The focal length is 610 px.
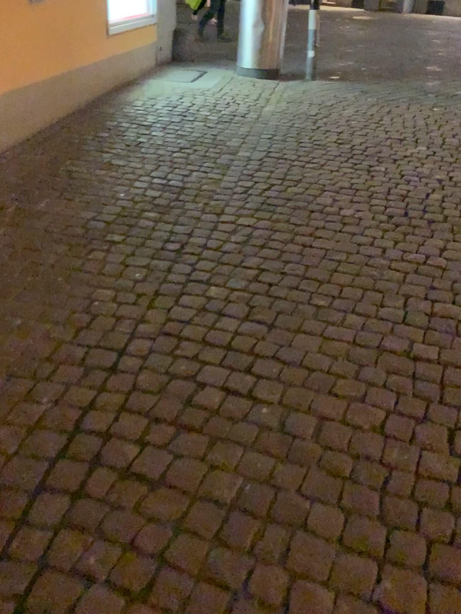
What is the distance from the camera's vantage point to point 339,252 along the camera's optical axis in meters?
2.94

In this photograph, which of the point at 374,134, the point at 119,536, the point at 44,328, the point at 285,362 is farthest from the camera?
the point at 374,134

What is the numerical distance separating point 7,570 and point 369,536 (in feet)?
2.83

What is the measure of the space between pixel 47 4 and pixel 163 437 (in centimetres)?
370

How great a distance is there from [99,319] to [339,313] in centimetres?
94

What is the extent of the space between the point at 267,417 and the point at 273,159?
2.71 meters

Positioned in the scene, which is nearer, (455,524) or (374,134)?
(455,524)

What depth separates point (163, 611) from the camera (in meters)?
1.34

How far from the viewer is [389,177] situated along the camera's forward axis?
3.96 metres

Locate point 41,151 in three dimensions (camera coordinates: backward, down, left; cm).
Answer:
(-404, -104, 126)

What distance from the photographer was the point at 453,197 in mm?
3633

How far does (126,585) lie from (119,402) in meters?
0.66

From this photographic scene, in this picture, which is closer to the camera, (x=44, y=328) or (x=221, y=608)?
(x=221, y=608)

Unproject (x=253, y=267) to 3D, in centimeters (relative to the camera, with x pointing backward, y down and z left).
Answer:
(-280, -18, -10)

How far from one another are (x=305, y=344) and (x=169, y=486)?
812mm

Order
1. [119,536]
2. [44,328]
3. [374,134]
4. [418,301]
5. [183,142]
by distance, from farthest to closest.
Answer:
[374,134] → [183,142] → [418,301] → [44,328] → [119,536]

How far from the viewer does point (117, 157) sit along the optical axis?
4089 millimetres

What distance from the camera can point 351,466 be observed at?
68.0 inches

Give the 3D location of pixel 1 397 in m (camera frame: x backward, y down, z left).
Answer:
(-1.94, 0.29, 0.73)

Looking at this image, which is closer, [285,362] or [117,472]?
[117,472]

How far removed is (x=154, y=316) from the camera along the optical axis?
94.8 inches

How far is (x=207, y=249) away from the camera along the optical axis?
2.95 m

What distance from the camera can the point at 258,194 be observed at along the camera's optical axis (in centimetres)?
364
